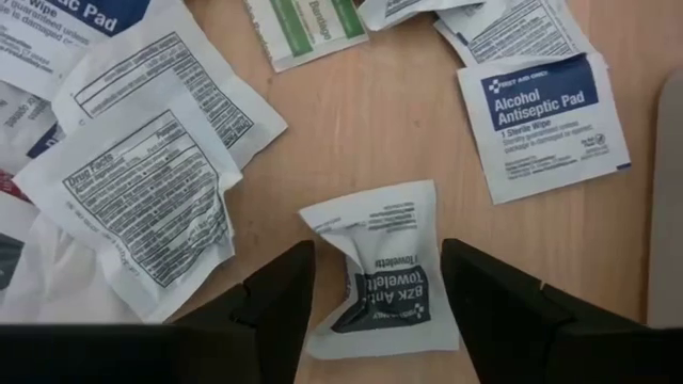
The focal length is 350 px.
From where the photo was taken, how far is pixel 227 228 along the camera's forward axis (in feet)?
0.346

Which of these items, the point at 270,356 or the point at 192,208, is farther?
the point at 192,208

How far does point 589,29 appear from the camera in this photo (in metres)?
0.133

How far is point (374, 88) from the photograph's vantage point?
0.120 metres

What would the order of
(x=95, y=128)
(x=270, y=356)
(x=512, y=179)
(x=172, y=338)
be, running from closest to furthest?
(x=172, y=338)
(x=270, y=356)
(x=95, y=128)
(x=512, y=179)

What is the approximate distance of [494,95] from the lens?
0.401 feet

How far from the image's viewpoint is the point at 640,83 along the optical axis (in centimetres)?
13.4

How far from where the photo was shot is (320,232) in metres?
0.110

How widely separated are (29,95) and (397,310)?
12.9 cm

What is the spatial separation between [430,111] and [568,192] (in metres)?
0.061

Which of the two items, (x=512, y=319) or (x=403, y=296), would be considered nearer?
(x=512, y=319)

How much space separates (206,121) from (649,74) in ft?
0.548

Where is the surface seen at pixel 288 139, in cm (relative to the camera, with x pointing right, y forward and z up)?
(-1.8, 11.5, 1.8)

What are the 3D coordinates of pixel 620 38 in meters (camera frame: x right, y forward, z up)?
(0.109, 0.135, 0.061)

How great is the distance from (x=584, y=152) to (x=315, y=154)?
96mm

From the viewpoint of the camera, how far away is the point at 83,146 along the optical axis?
0.096m

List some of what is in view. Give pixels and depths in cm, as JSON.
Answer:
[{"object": "crumpled white towelette packet", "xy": [380, 266], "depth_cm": 11.2}]

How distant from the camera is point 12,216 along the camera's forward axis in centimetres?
9.6
